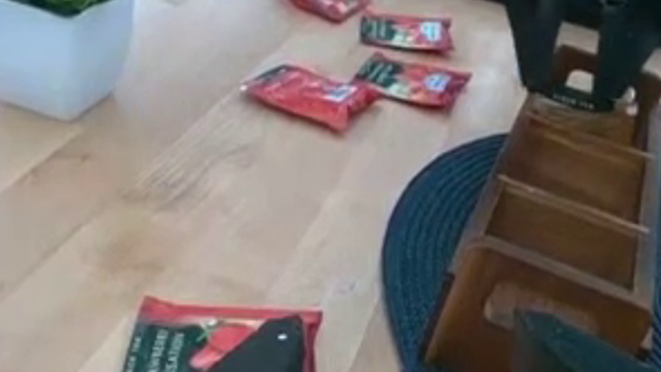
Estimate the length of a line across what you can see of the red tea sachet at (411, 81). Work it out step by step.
Physical size: about 7.4 cm
Edge pixels: (360, 71), (461, 91)
Apparent size = sqrt((461 - 360)^2 + (91 - 71)^2) = 103 px
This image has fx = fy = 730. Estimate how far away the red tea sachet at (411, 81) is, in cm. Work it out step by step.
Depth = focal length * physical size / apparent size = 730 * 7.4 / 103 = 52.4 cm
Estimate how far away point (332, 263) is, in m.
0.35
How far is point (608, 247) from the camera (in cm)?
30.5
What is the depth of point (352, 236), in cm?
37.0
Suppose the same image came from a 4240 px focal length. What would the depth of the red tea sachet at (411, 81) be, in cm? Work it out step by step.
Depth = focal length * physical size / apparent size = 4240 * 7.4 / 103 = 304.6 cm
